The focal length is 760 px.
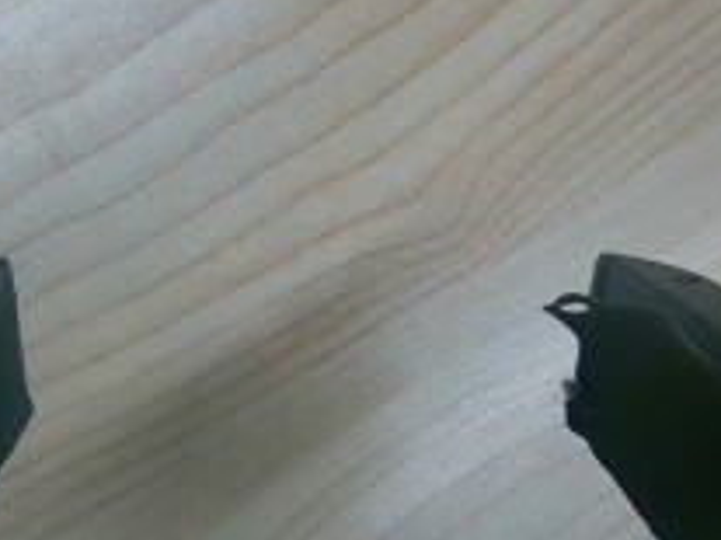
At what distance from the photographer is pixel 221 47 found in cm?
14.4

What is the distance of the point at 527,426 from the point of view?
0.487 ft

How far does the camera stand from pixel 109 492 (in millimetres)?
127

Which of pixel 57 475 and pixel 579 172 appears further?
pixel 579 172

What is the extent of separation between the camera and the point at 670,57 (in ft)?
0.551

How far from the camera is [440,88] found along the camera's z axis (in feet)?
0.505

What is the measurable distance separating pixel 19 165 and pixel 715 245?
13.7 centimetres

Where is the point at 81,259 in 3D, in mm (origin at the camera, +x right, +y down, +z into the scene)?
(-50, -2, 132)

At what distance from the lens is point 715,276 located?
0.163 metres

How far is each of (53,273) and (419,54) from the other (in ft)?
0.269

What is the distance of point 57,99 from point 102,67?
1.0 centimetres

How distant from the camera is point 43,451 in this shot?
125mm

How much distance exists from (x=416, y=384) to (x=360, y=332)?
14mm

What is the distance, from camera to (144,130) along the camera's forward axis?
138 mm

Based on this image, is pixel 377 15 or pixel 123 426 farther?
pixel 377 15

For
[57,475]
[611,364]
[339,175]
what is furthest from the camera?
[339,175]

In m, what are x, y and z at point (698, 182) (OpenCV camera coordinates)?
(0.067, -0.017, 0.166)

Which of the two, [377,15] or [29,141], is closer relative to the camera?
[29,141]

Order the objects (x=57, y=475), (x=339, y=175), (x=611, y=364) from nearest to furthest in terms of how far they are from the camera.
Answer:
(x=611, y=364), (x=57, y=475), (x=339, y=175)

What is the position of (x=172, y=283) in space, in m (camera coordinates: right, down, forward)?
(-0.034, 0.002, 0.135)

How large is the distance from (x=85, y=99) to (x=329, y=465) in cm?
8.1

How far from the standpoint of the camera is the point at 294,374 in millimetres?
138
